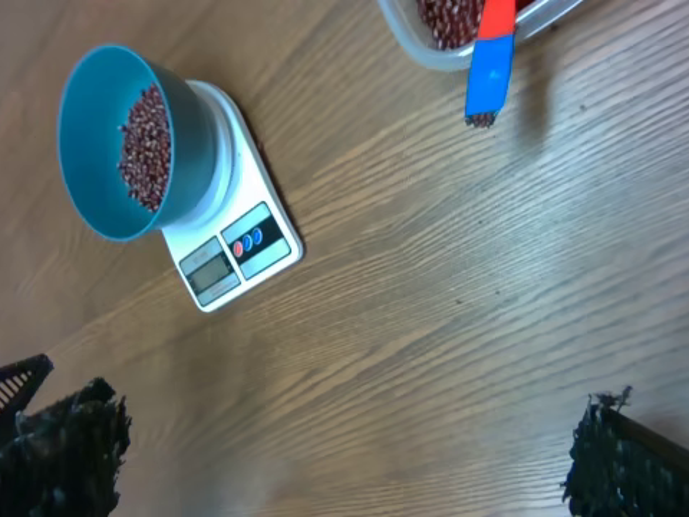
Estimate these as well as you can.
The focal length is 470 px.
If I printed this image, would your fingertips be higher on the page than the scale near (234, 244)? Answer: No.
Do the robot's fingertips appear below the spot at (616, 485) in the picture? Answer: No.
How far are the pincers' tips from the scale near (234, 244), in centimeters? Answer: 38.1 centimeters, roughly.
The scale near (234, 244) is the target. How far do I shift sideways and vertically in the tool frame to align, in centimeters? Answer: You'd move 11.9 centimeters left and 10.7 centimeters down.
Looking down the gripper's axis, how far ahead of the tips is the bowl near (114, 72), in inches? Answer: About 15.0 inches.
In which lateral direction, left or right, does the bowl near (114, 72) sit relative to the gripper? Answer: My answer: left.
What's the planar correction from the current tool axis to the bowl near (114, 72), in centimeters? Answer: It's 22.2 centimeters left and 4.9 centimeters up.
